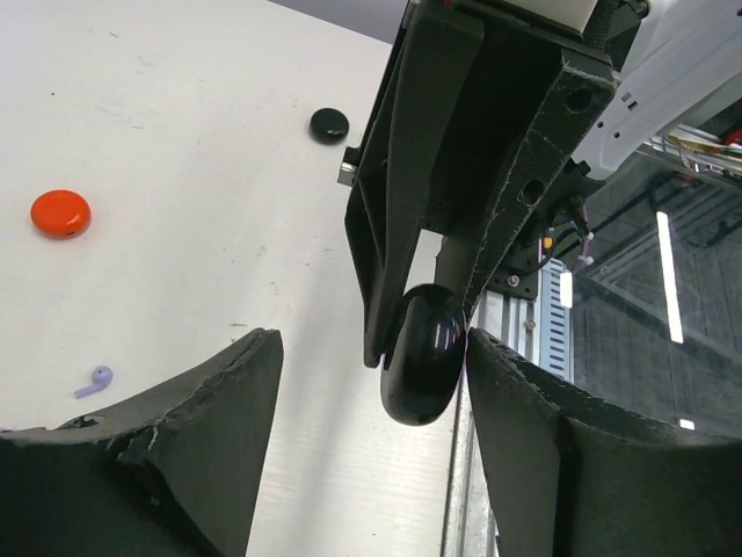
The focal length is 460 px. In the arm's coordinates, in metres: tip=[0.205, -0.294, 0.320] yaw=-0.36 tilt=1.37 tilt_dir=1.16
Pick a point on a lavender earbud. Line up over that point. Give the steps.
Lavender earbud: pixel (104, 374)
Going straight down, the gripper lands at: (299, 454)
Offset right in the image ≈ -0.174 m
Offset up in the image ≈ 0.056 m
Image right, in the arm's axes = (cos(yaw), sin(yaw)) = (cos(-0.36), sin(-0.36)) = (0.936, -0.352)
Image up, in the arm's axes = (-sin(yaw), cos(yaw)) = (0.352, 0.936)
Move = offset right × image right + offset up × image up = -0.174 × (0.936, -0.352) + 0.056 × (0.352, 0.936) = (-0.143, 0.114) m
Target = tip + move = (0.205, -0.294) + (-0.143, 0.114) = (0.062, -0.180) m
Length of the move = √((-0.143)² + 0.114²) = 0.183 m
Lined up before moving (within 0.02 m)? 0.183 ≥ 0.02, so no
